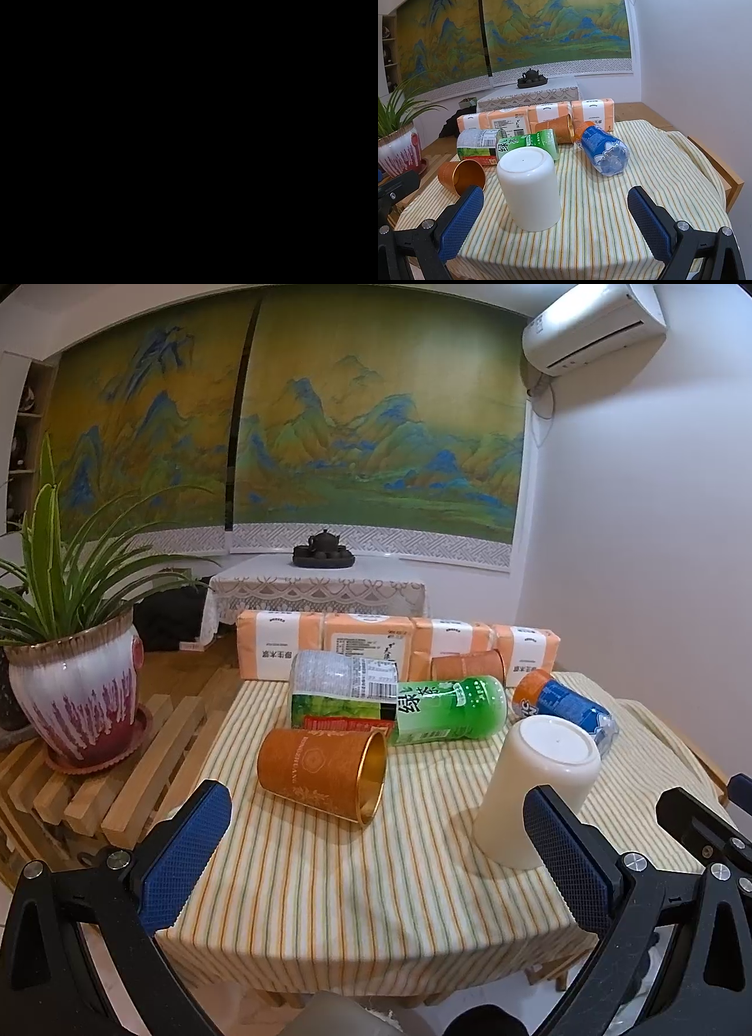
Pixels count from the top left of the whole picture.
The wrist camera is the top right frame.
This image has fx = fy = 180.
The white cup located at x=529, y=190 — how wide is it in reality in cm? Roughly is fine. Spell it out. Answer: Seven centimetres
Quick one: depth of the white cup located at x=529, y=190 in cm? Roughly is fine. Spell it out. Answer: Nineteen centimetres
